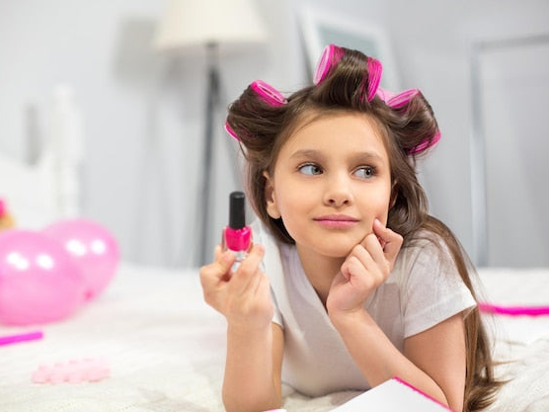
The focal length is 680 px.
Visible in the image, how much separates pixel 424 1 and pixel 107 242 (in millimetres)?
1841

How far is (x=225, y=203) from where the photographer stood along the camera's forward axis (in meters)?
2.77

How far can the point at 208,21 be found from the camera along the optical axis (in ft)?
7.80

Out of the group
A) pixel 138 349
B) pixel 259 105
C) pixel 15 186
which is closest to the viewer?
pixel 259 105

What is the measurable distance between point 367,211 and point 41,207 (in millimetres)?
1708

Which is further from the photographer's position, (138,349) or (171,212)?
(171,212)

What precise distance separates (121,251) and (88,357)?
5.03ft

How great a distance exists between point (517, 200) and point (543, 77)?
0.47 m

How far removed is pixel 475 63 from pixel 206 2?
1.06 metres

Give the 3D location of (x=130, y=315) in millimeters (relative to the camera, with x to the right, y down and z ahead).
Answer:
(-313, 239, 1489)

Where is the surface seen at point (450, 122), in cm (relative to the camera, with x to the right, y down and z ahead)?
(72, -34, 277)

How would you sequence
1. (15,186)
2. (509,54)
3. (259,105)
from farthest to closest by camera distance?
(509,54) → (15,186) → (259,105)

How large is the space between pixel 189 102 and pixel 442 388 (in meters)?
2.22

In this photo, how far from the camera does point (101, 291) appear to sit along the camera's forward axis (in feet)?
5.48

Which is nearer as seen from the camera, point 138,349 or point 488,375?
point 488,375

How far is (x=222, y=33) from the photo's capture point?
2381 mm

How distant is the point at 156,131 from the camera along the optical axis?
2750 millimetres

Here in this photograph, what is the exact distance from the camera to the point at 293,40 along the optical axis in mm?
2638

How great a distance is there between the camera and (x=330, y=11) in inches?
109

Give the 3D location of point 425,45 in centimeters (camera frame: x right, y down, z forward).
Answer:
(63, -67, 285)

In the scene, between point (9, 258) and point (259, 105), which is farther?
point (9, 258)

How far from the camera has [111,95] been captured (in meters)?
2.57

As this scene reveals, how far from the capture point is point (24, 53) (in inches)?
88.9
